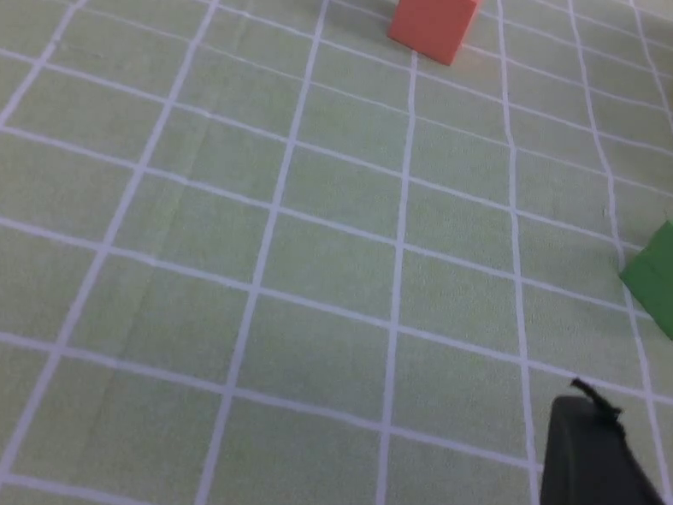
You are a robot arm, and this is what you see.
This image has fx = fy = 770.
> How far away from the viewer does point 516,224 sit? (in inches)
12
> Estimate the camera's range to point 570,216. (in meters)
0.33
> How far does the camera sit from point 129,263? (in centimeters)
25
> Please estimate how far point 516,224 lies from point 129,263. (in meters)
0.16
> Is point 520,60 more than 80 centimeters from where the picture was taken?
no
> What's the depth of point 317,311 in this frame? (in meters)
0.25
